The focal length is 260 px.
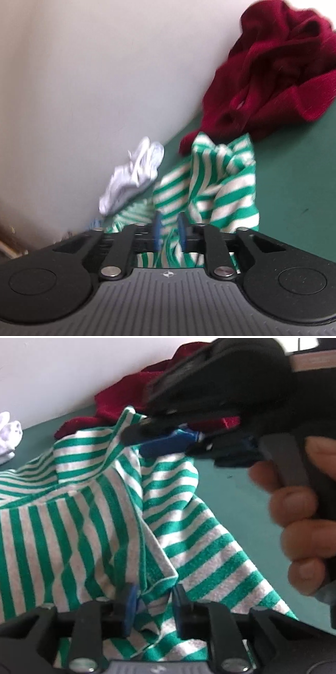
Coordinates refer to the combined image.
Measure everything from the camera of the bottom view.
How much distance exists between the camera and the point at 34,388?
0.45 m

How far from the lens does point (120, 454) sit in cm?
26.0

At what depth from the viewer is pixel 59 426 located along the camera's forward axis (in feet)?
1.46

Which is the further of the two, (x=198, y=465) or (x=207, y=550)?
(x=198, y=465)

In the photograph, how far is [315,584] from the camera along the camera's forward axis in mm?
100

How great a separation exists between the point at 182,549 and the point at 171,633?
2.66 inches

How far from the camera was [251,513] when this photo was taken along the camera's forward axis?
0.740 ft

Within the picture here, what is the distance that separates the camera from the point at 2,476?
26.7 cm

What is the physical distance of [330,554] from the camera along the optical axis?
98 mm

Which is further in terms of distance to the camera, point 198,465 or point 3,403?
point 3,403

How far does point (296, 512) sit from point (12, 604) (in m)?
0.20

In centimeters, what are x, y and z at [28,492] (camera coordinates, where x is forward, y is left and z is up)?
(25.4, 15.2, 1.8)

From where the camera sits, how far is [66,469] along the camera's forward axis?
0.27 meters

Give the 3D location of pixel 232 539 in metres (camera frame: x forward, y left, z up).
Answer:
(0.189, -0.049, -0.025)

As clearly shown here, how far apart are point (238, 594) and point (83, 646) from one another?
0.12 metres

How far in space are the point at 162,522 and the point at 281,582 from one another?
4.22 inches

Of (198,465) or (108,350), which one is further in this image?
(108,350)

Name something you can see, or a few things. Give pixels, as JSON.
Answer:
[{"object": "green-and-white striped knit garment", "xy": [41, 532]}]
